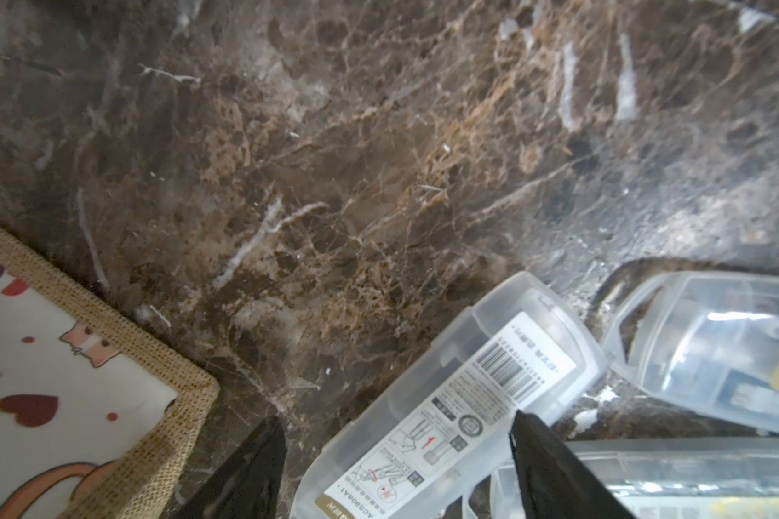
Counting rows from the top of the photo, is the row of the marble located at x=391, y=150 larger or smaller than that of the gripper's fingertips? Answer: The row number is smaller for the marble located at x=391, y=150.
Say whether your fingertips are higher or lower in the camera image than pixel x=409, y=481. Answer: In the camera image, the fingertips appear higher than pixel x=409, y=481.
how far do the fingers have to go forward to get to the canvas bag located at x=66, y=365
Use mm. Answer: Something like 32 mm.
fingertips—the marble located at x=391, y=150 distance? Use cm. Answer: Looks like 8.7 cm.
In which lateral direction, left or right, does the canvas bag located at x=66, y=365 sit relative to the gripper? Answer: Easy: left.
